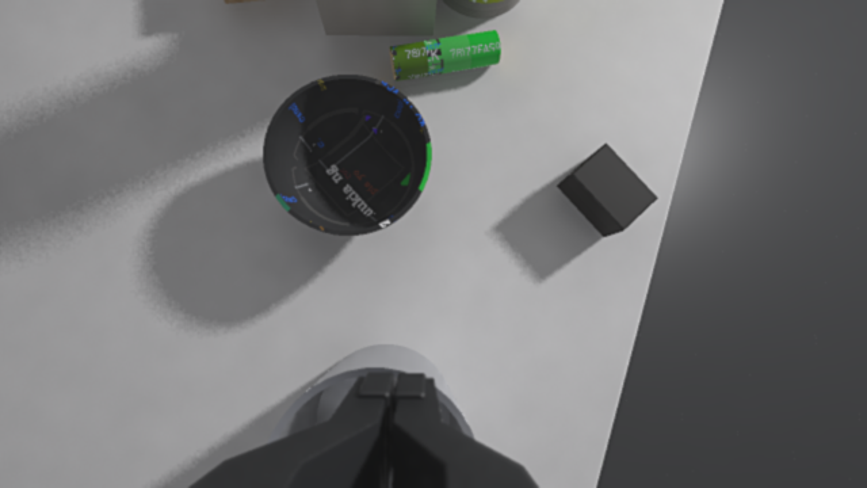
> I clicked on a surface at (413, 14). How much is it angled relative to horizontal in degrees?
90
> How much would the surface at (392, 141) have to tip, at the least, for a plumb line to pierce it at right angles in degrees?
47
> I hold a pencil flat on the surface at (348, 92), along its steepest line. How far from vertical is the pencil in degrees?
18
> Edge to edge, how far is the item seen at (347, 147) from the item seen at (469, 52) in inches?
1.1
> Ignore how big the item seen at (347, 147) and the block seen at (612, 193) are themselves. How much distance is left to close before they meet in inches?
3.4
